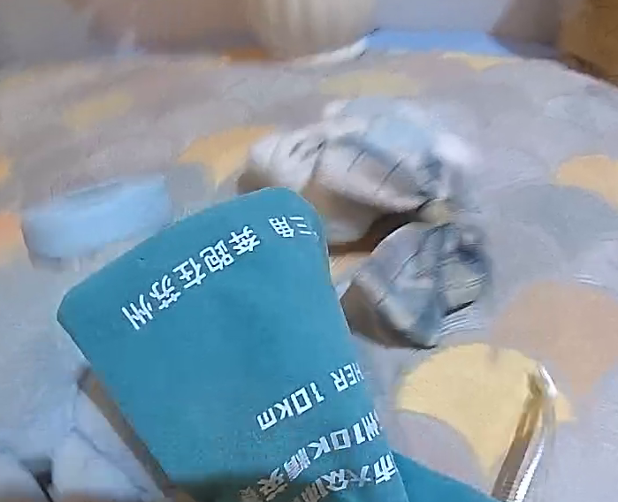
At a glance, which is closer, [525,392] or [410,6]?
[525,392]

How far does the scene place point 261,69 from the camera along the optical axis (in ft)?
1.178

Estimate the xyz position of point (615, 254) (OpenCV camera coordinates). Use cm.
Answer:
(12.6, -0.5, 20.2)

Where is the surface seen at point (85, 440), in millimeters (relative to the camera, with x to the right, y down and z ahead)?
(-61, 48, 132)

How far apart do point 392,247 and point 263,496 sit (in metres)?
0.109

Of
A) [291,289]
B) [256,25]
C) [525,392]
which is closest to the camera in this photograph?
[291,289]

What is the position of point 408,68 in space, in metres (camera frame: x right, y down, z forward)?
(0.062, -0.119, 0.332)

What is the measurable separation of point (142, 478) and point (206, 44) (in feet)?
1.287

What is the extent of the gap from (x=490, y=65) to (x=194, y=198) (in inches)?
8.22

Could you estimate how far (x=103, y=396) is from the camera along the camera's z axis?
0.447 ft

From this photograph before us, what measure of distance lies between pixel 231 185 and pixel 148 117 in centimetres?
11.3

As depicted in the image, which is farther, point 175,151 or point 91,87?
point 91,87

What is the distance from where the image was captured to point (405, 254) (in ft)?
0.592

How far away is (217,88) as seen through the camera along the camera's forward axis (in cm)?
34.7

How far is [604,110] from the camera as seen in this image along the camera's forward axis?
28.8 centimetres

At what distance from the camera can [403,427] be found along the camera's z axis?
0.518ft

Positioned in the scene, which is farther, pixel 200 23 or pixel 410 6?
pixel 200 23

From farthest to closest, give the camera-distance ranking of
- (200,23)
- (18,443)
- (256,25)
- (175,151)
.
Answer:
(200,23), (256,25), (175,151), (18,443)

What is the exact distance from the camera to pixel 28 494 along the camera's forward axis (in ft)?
0.395

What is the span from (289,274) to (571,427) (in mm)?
111

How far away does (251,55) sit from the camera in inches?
15.51

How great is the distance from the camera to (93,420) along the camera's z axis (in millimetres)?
133

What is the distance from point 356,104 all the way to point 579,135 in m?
0.124
